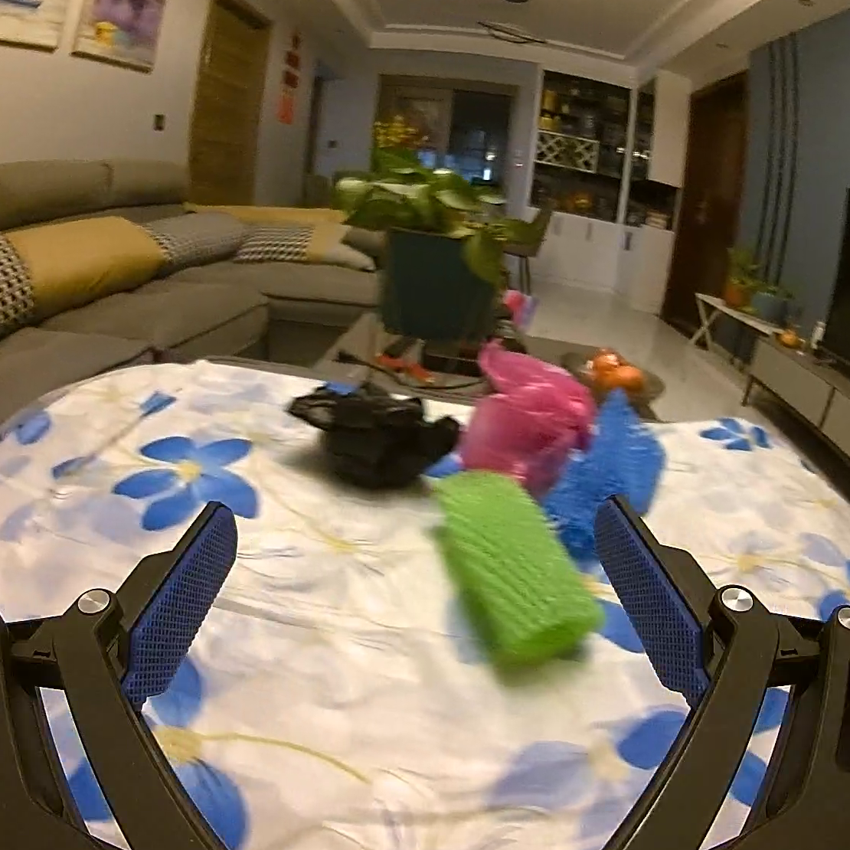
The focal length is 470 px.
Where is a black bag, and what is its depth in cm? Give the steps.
Position in the image: (376, 440)
Endpoints: (287, 409), (440, 459)
Size in pixels = √((440 - 287)² + (459 - 409)²) = 161 px
Real size ≈ 10.7 cm
Depth = focal length · real size / size in pixels = 470 · 10.7 / 161 = 31.2 cm
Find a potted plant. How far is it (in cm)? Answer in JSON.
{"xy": [437, 260], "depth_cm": 60.8}
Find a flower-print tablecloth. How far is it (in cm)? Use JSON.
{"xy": [345, 658], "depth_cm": 18.0}
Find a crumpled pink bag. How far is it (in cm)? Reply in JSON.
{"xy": [529, 421], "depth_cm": 30.3}
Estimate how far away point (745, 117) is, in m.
2.514
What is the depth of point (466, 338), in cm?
66.5
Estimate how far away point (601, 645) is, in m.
0.195
